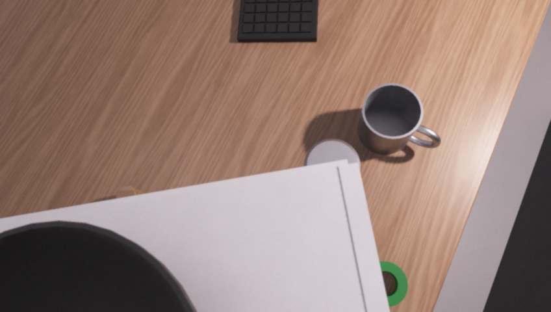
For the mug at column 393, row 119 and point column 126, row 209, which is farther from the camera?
the mug at column 393, row 119
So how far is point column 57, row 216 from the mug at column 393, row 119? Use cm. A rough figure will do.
47 cm
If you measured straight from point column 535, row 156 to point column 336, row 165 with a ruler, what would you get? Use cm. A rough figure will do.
139 cm
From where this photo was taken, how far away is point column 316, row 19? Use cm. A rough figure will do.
64 cm
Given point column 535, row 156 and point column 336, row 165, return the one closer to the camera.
point column 336, row 165
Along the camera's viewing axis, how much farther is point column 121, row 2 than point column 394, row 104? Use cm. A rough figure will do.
13 cm
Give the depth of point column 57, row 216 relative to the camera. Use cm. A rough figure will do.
27 cm
